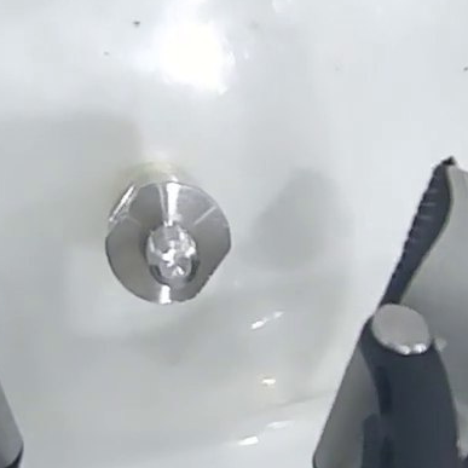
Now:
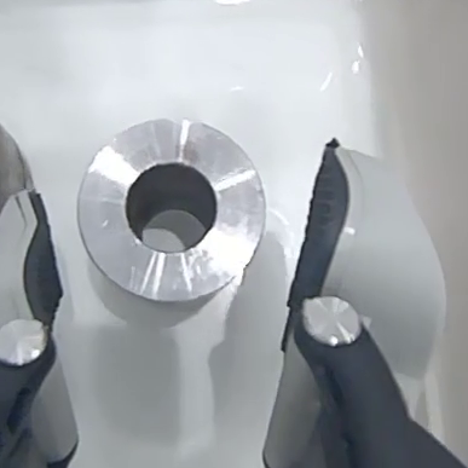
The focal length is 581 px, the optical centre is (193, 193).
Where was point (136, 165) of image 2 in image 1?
out of view
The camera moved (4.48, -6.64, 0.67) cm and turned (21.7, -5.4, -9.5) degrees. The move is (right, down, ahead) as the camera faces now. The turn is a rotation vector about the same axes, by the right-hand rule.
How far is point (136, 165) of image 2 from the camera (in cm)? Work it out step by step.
Same point in image 1: out of view, so can't triangulate
Depth by eye ≈ 12.0 cm
